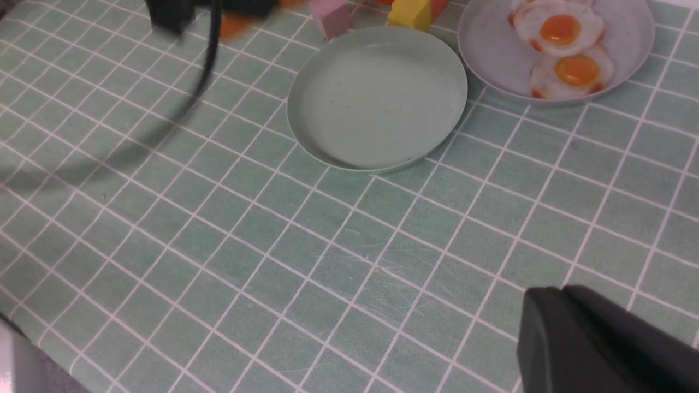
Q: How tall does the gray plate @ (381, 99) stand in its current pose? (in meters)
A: The gray plate @ (381, 99) stands 0.017 meters high.
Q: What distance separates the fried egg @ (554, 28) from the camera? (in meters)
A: The camera is separated from the fried egg @ (554, 28) by 0.509 meters.
